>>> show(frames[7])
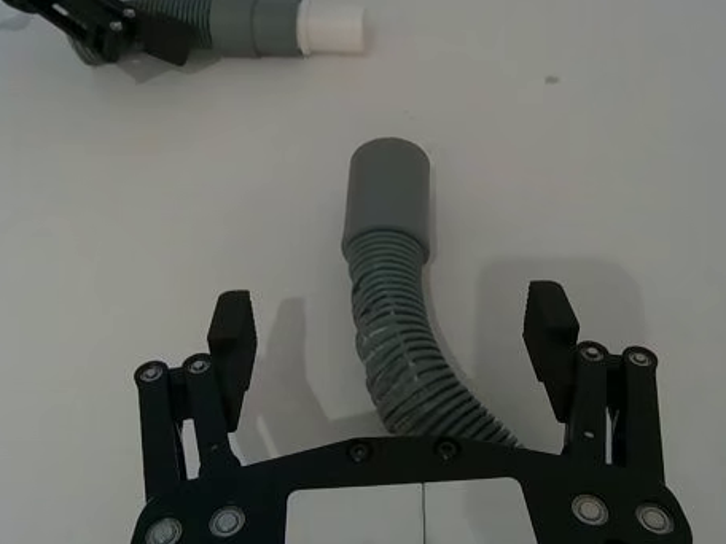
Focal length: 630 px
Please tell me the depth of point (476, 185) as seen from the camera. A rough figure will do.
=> ~21cm.
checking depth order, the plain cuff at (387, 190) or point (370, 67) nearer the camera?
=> The plain cuff at (387, 190).
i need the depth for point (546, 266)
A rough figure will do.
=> ~19cm.
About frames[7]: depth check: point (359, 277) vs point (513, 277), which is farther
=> Point (513, 277).
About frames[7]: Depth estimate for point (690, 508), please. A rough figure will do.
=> ~15cm.
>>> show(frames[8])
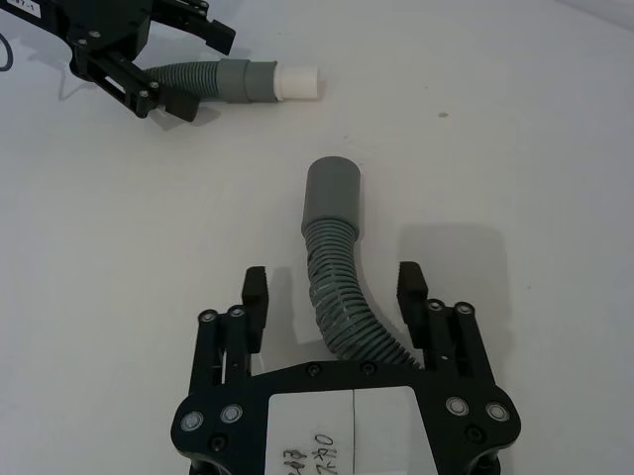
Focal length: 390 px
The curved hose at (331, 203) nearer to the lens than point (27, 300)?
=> Yes.
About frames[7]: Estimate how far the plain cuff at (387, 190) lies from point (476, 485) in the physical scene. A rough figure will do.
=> ~9cm.
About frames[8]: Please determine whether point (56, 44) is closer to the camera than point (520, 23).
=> No.
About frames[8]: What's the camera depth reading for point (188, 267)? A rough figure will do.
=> ~20cm.
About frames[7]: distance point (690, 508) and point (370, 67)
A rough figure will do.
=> ~19cm.
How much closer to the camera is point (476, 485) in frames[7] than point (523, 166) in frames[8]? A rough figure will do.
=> 8cm.
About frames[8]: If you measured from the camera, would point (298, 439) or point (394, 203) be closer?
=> Point (298, 439).
